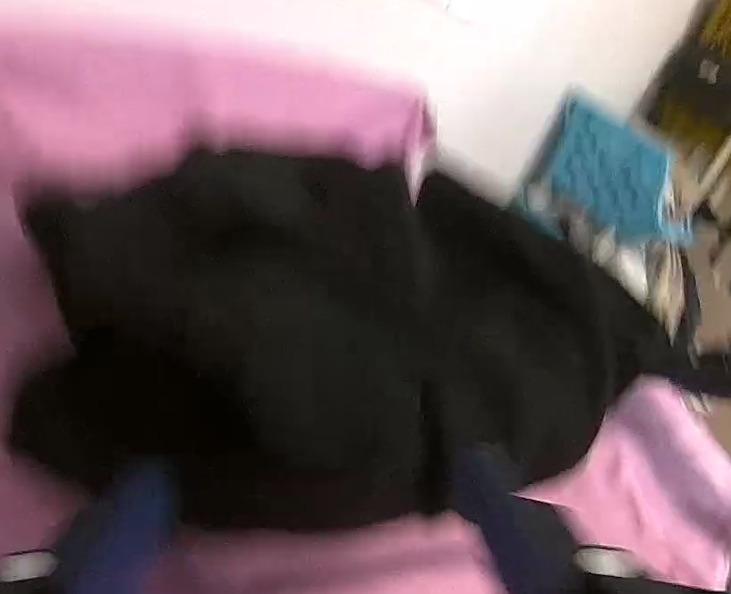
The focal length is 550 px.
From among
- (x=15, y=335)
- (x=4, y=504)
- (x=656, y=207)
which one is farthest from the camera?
(x=656, y=207)

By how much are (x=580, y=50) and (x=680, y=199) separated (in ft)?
1.146

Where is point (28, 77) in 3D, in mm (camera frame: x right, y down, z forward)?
(-235, -159, 316)

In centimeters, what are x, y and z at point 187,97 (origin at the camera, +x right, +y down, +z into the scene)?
(-14.6, -16.9, 42.4)

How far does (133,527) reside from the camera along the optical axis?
8.7cm

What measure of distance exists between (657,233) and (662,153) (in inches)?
5.13

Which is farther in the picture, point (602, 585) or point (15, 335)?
point (15, 335)

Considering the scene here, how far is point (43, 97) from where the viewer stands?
0.331 m

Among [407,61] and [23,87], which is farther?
[407,61]

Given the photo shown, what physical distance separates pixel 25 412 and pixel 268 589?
0.109 meters

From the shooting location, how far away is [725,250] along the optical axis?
3.327 feet

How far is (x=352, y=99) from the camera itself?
568 mm

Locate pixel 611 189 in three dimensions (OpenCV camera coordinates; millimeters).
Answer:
(414, -182, 853)

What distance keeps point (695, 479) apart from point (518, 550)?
0.391m

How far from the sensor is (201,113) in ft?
1.440

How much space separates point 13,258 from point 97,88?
18.2 centimetres

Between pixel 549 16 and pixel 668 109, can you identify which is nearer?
pixel 549 16

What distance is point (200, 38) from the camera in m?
0.415

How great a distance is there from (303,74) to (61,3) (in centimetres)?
25.3

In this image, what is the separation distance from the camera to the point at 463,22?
23.65 inches

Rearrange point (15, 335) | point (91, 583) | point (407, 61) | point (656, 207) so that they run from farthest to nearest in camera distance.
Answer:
point (656, 207) → point (407, 61) → point (15, 335) → point (91, 583)

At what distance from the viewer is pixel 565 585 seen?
0.070 metres

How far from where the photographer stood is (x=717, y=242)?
102.9 centimetres
